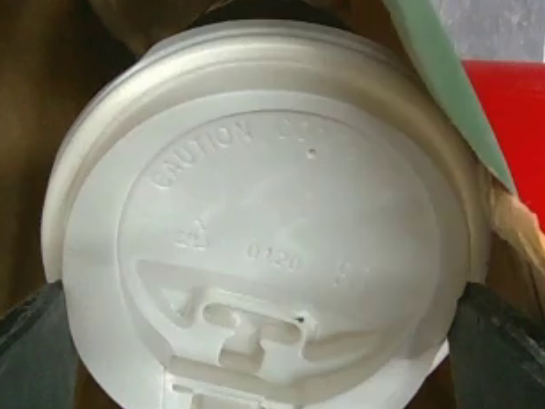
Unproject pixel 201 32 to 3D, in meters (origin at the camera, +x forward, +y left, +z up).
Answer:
(0.132, 0.012, 0.029)

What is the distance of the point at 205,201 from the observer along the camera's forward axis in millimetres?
139

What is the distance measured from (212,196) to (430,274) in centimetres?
4.3

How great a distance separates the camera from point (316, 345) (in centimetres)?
15.2

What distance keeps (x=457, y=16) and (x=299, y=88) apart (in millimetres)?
428

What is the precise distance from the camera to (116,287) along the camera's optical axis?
143 millimetres

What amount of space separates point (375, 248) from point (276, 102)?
0.034 m

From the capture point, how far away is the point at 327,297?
0.148 metres

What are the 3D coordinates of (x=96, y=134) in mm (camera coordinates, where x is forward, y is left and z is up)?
(133, 30, 12)

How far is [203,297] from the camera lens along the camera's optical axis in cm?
14.7

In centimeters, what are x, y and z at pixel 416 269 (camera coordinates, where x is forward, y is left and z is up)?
(14.3, -2.7, -1.2)

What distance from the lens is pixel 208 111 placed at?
0.426 feet

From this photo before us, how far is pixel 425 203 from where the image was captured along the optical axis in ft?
0.449

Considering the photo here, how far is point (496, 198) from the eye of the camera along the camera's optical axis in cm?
13.8

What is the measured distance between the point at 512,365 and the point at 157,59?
0.246ft

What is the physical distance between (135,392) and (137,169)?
0.149ft

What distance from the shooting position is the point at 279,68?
0.128 m

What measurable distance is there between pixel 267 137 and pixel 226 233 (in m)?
0.021

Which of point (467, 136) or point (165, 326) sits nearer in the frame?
point (467, 136)
